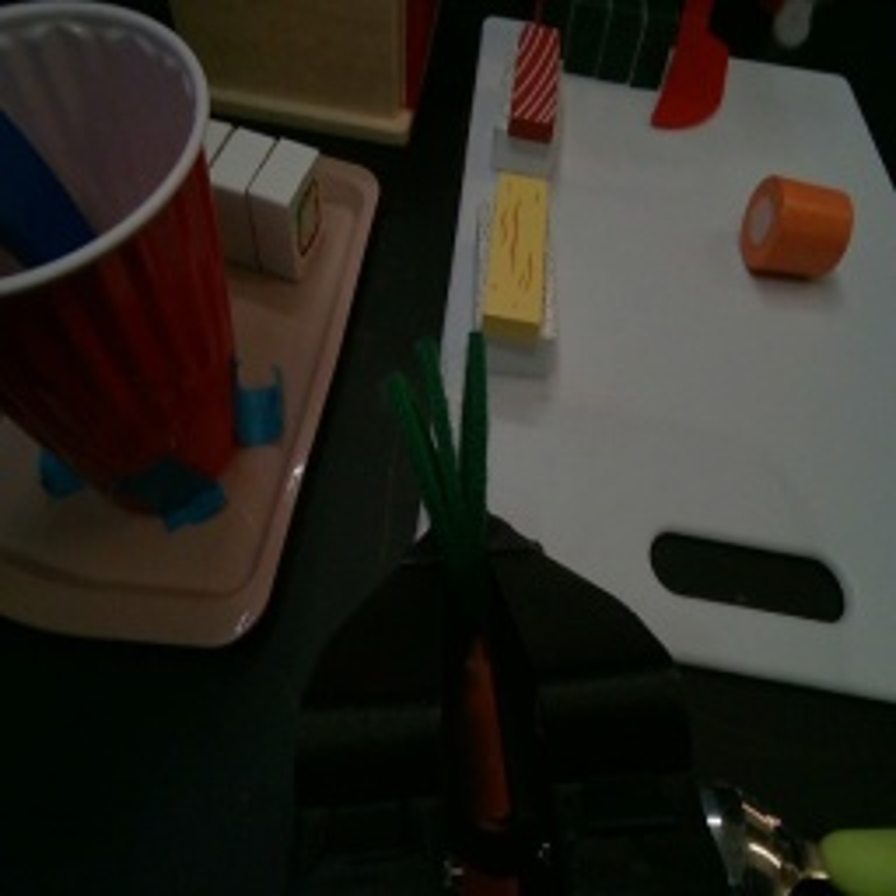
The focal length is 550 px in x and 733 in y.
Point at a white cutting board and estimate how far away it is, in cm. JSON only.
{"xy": [694, 393], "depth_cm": 25.7}
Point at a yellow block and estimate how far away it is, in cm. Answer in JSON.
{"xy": [516, 285], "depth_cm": 23.2}
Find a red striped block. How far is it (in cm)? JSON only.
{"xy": [537, 78], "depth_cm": 30.1}
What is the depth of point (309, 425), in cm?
22.8
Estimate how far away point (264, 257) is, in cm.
25.9
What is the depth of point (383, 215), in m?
0.296
